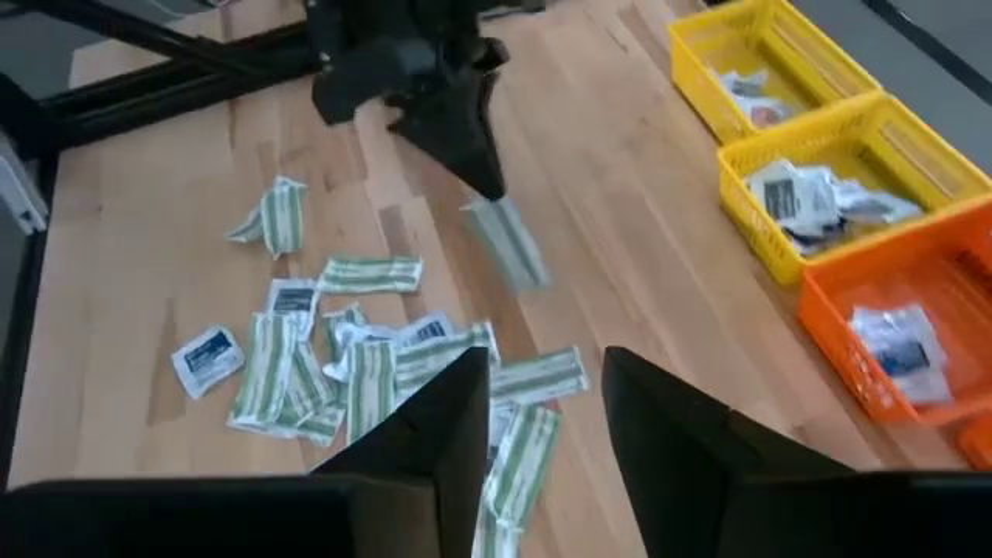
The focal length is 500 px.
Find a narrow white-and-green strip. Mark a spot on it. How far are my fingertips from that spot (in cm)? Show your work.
Where the fingertips would meet: pixel (554, 363), depth ≈ 10.9 cm
Narrow white-and-green strip: pixel (515, 479), depth ≈ 33.3 cm
Forward = object depth - fingertip depth = 33.3 - 10.9 = 22.4 cm
Right of the fingertips ≈ -0.4 cm
Down from the fingertips ≈ 11.6 cm
Straight-line distance = sqrt(forward^2 + right^2 + down^2) = sqrt(22.4^2 + (-0.4)^2 + 11.6^2) = 25.2 cm
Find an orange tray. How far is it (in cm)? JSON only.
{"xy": [924, 268], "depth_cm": 37.6}
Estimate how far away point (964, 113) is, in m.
1.519
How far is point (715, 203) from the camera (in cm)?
42.9
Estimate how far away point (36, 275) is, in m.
0.465
